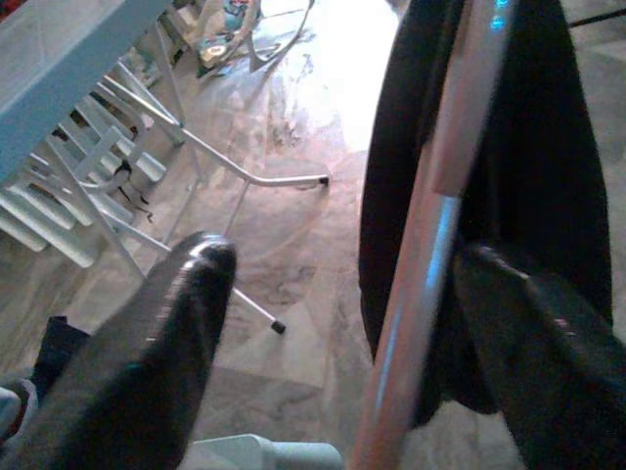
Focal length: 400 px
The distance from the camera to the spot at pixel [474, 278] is 88 millimeters.
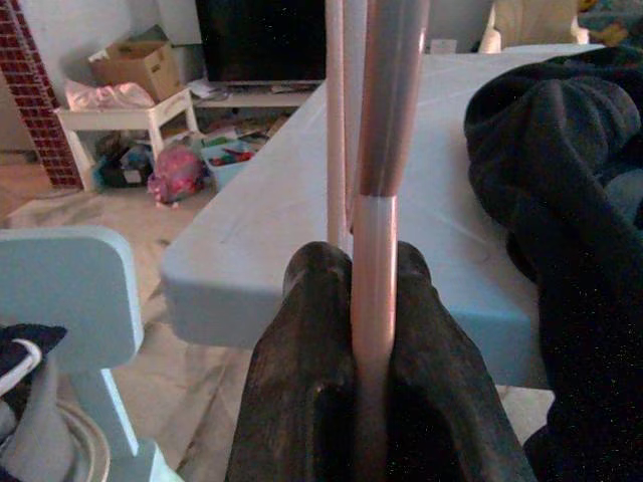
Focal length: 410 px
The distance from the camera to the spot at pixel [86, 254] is 423 millimeters.
